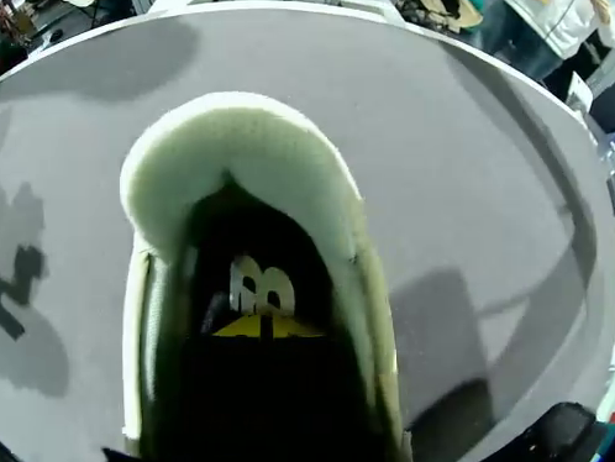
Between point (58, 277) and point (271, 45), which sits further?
point (271, 45)

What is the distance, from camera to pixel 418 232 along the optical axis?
169mm

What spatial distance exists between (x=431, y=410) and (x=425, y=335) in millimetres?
63

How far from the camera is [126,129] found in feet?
0.51

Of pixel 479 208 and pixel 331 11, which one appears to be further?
pixel 331 11

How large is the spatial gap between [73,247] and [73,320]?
0.172 feet

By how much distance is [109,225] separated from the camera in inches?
5.41

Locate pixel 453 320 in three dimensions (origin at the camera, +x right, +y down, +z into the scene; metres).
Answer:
(0.105, 0.064, 0.158)

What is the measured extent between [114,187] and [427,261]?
0.730ft

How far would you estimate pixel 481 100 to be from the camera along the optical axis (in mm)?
224

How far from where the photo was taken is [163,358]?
6.1 cm

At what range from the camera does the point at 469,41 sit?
3.398ft

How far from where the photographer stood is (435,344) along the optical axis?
0.15 metres

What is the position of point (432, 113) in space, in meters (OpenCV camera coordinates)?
(0.117, -0.104, 0.201)

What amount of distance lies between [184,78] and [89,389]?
0.836 feet

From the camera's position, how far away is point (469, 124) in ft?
0.68

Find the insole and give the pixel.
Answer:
(261, 284)

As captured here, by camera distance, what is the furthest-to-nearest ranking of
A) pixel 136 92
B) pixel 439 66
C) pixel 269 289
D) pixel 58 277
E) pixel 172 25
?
pixel 439 66, pixel 172 25, pixel 136 92, pixel 58 277, pixel 269 289
